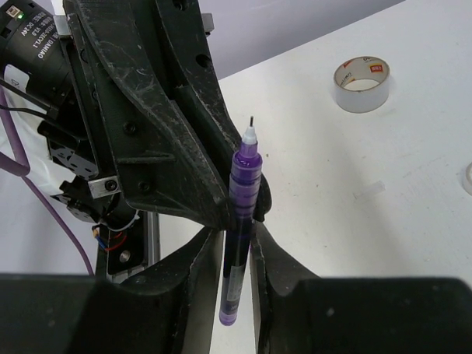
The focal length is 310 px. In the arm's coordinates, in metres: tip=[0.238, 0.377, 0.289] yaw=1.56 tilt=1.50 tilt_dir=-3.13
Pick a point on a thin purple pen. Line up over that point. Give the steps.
Thin purple pen: pixel (246, 160)
Going straight down, the gripper lands at: (236, 224)
Error right in the image ≈ 0.025 m
Error up in the image ≈ -0.015 m (as if seen from straight overhead; perspective puts the point's pixel above the landing spot)
Image right, in the arm's axes = (cos(yaw), sin(yaw)) = (cos(1.56), sin(1.56)) = (0.011, 1.000)
Image up, in the arm's axes = (-sin(yaw), cos(yaw)) = (-1.000, 0.011)
Move = error right × image right + error up × image up = 0.025 × (0.011, 1.000) + (-0.015) × (-1.000, 0.011) = (0.015, 0.025) m
New position = tip + move = (0.238, 0.377) + (0.015, 0.025) = (0.253, 0.402) m
Distance to move = √(0.015² + 0.025²) = 0.029 m
Lined up before moving (within 0.02 m)? 0.029 ≥ 0.02, so no
